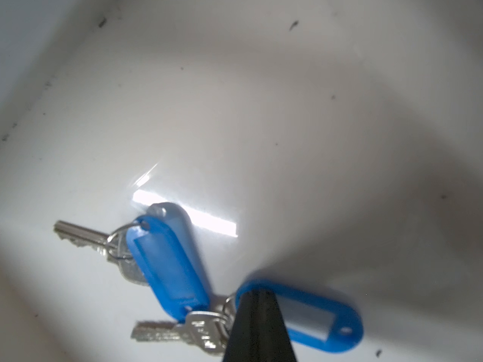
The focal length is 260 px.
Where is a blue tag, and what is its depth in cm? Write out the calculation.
Pixel: (153, 243)
Endpoints: (139, 217), (190, 310)
Apparent span = sqrt((190 - 139)^2 + (310 - 217)^2) = 106 px
Actual span ≈ 4.2 cm
Distance = focal length * actual span / apparent span = 260 * 4.2 / 106 = 10.3 cm
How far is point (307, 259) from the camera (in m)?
0.09
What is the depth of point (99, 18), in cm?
8.6
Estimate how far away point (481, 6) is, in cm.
6.7
